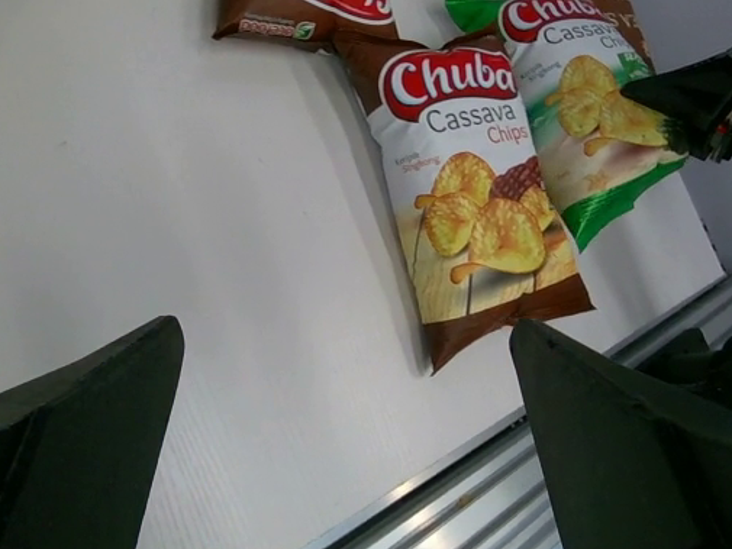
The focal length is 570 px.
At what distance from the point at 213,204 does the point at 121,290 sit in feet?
0.29

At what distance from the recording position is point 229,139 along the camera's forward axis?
0.41m

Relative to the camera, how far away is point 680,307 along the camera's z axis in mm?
682

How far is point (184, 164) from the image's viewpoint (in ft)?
1.29

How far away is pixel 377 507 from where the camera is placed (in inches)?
16.10

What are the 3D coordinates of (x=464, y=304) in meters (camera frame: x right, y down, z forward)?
(0.075, 0.023, 0.432)

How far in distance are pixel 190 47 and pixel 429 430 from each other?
0.35 metres

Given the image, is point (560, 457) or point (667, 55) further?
point (667, 55)

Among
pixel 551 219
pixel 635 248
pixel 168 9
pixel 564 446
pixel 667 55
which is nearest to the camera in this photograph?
pixel 564 446

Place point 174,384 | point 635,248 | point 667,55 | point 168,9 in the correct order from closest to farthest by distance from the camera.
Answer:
1. point 174,384
2. point 168,9
3. point 635,248
4. point 667,55

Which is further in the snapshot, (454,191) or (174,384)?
(454,191)

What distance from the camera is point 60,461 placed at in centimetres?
8.6

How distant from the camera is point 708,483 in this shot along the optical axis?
7.0 centimetres

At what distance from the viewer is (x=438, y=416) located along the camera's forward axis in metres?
0.45

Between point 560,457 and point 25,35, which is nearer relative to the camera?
point 560,457

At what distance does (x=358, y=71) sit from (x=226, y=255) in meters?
0.18

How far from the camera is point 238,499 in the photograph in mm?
359

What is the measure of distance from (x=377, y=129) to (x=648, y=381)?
1.232 ft

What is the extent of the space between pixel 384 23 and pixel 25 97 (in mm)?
280

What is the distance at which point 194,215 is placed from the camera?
15.26 inches

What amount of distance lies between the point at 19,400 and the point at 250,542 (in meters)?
0.31

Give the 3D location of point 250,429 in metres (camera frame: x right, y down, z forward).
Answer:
(-0.076, 0.102, 0.374)

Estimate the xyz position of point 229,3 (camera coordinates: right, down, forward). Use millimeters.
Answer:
(-101, -200, 406)
